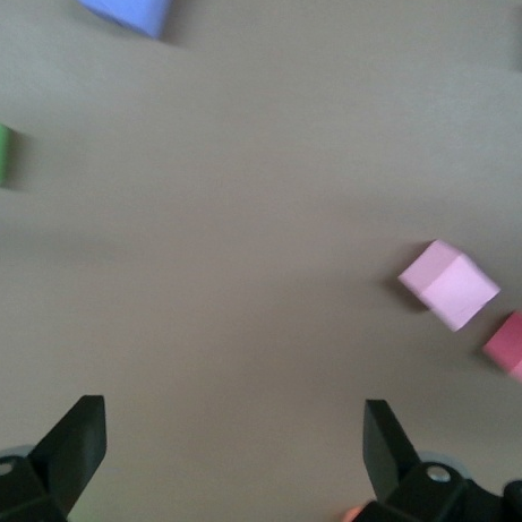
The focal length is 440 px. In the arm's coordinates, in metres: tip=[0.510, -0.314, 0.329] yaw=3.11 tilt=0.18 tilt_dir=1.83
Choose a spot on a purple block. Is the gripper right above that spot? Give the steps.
Purple block: pixel (137, 3)
Going straight down, the gripper lands at: (237, 235)
Error right in the picture ~ -0.077 m
Error up in the picture ~ 0.218 m
Picture right, in the arm's axes = (cos(yaw), sin(yaw)) = (cos(3.11), sin(3.11)) = (-1.000, 0.032)
Picture up, in the arm's axes = (-sin(yaw), cos(yaw)) = (-0.032, -1.000)
Move = error right * picture right + error up * picture up = -0.077 * (-1.000, 0.032) + 0.218 * (-0.032, -1.000) = (0.070, -0.220) m
Target = tip + move = (0.510, -0.314) + (0.070, -0.220) = (0.580, -0.534) m
Distance to move = sqrt(0.070**2 + (-0.220)**2) = 0.231 m
Lined up (within 0.02 m)? 0.231 >= 0.02, so no
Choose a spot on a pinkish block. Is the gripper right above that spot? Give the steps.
Pinkish block: pixel (446, 281)
Going straight down, the gripper lands at: (237, 235)
Error right in the picture ~ 0.214 m
Error up in the picture ~ -0.043 m
Picture right, in the arm's axes = (cos(yaw), sin(yaw)) = (cos(3.11), sin(3.11)) = (-1.000, 0.032)
Picture up, in the arm's axes = (-sin(yaw), cos(yaw)) = (-0.032, -1.000)
Move = error right * picture right + error up * picture up = 0.214 * (-1.000, 0.032) + (-0.043) * (-0.032, -1.000) = (-0.213, 0.050) m
Target = tip + move = (0.510, -0.314) + (-0.213, 0.050) = (0.297, -0.264) m
Distance to move = sqrt((-0.213)**2 + 0.050**2) = 0.219 m
Lined up (within 0.02 m)? 0.219 >= 0.02, so no
